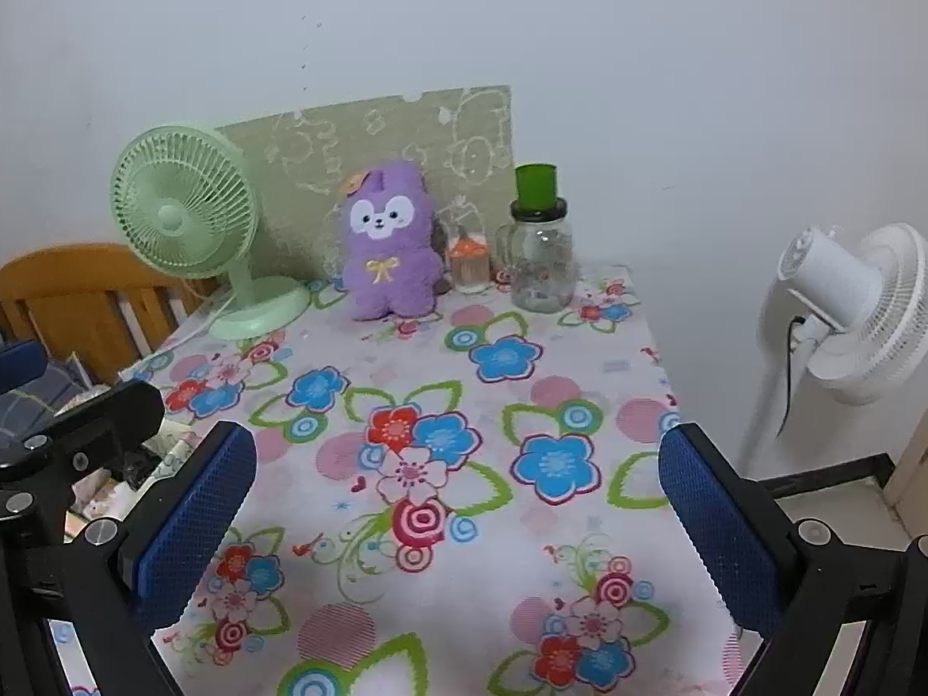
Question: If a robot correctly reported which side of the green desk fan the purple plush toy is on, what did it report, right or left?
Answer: right

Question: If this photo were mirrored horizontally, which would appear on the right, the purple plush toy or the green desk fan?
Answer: the green desk fan

